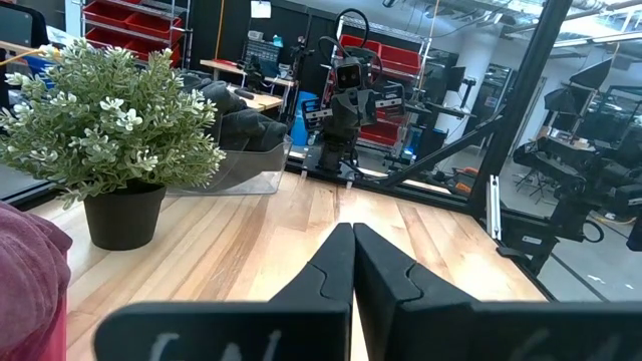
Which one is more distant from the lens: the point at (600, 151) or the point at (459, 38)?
point at (459, 38)
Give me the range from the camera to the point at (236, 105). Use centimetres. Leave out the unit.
51.9
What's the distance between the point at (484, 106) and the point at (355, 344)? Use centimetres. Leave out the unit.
494.8
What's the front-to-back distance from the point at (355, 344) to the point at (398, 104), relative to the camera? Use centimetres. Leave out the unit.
26.9
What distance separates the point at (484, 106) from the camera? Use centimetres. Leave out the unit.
455.9
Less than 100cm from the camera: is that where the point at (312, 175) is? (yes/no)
Yes
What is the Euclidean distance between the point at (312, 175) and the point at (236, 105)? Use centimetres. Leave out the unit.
29.6
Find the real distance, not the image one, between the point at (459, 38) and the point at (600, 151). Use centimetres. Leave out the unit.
450.0
